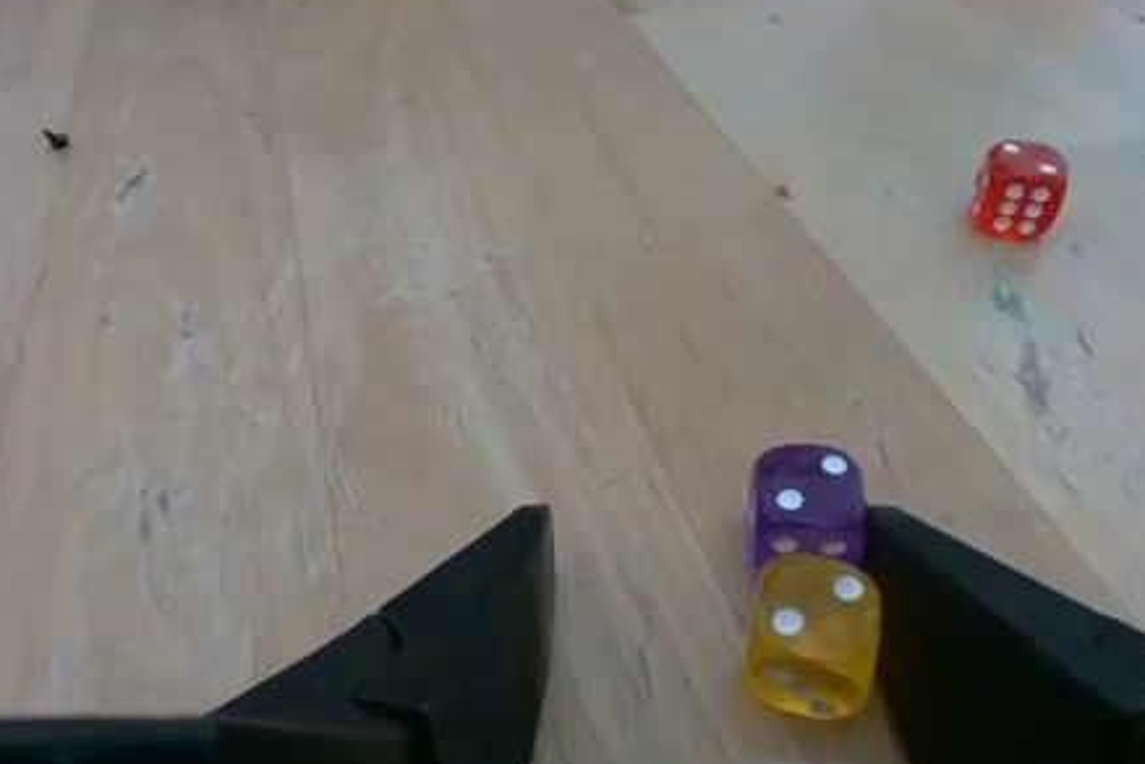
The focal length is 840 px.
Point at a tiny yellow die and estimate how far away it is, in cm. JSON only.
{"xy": [816, 637], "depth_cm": 8.9}
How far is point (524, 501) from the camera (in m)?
0.116
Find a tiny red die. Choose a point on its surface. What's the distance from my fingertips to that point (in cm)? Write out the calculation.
Where the fingertips would meet: pixel (703, 541), depth ≈ 10.9 cm
Tiny red die: pixel (1018, 192), depth ≈ 15.0 cm
Ahead = object depth - fingertip depth = 15.0 - 10.9 = 4.1 cm
Right of the fingertips ≈ 6.1 cm
Down from the fingertips ≈ -5.5 cm
Total distance = sqrt(ahead^2 + right^2 + down^2) = sqrt(4.1^2 + 6.1^2 + (-5.5)^2) = 9.2 cm
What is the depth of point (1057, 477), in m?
0.119
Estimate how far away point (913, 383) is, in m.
0.131
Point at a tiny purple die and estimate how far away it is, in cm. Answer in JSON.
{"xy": [809, 501], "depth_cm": 10.1}
